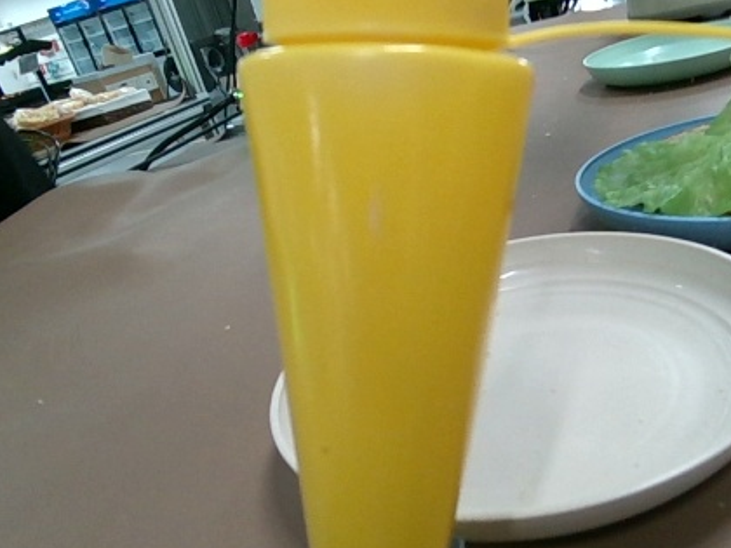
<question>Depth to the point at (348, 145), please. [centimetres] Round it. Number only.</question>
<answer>8</answer>
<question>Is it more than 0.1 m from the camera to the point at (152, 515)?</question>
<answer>Yes</answer>
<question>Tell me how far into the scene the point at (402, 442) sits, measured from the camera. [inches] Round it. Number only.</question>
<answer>4</answer>
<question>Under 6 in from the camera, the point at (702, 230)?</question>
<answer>No</answer>
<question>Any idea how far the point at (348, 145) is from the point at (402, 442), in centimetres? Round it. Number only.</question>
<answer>4</answer>
